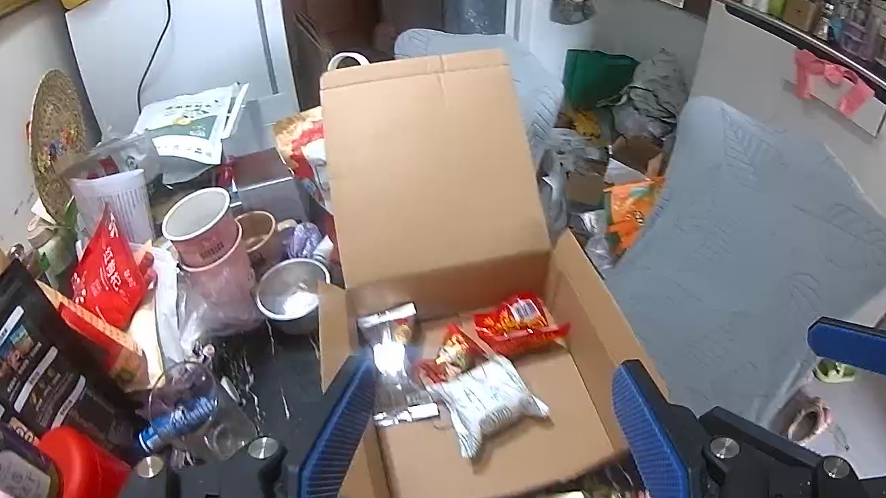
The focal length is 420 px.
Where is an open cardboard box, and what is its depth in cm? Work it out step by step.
Position in the image: (587, 289)
Edges: (320, 304), (586, 258)
Apparent span = sqrt((586 - 320)**2 + (304 - 258)**2) = 270 px
Physical span ~ 27.1 cm
Depth = focal length * physical span / apparent span = 420 * 27.1 / 270 = 42.2 cm
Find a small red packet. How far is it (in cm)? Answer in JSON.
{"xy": [455, 346], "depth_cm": 43.7}
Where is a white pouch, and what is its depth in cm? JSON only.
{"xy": [491, 400], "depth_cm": 38.0}
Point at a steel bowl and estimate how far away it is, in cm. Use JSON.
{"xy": [290, 286], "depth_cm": 49.9}
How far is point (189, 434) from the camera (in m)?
0.34
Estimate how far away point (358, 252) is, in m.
0.43
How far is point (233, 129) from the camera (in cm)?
47.2
